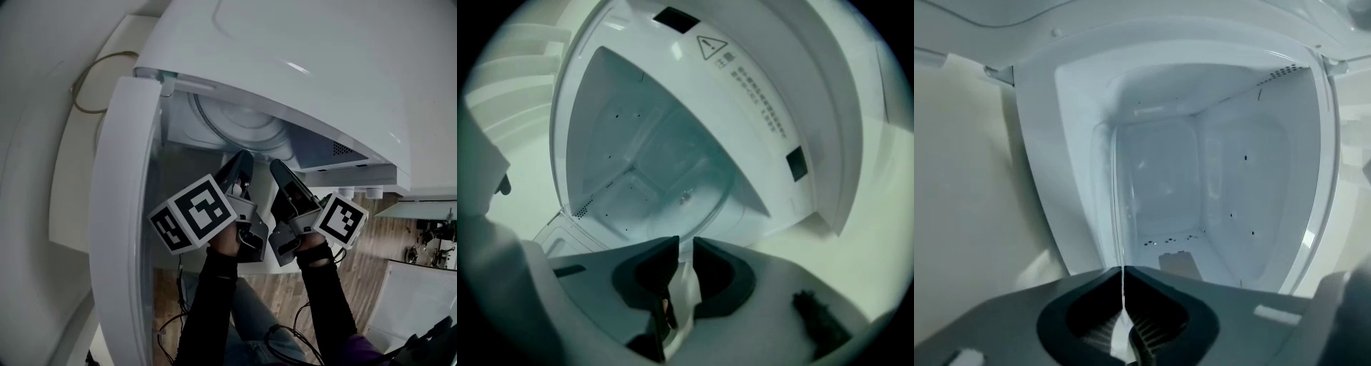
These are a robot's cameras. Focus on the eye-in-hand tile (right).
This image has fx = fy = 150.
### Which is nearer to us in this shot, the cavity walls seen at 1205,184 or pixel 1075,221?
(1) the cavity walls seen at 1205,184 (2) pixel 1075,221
2

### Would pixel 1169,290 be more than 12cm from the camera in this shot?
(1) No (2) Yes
1

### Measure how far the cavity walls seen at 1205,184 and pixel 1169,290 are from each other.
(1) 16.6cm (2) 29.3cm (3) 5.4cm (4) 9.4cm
2

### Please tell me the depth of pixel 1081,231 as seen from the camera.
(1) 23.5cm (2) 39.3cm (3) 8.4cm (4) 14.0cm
3

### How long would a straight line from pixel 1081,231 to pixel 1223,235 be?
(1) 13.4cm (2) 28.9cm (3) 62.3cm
2

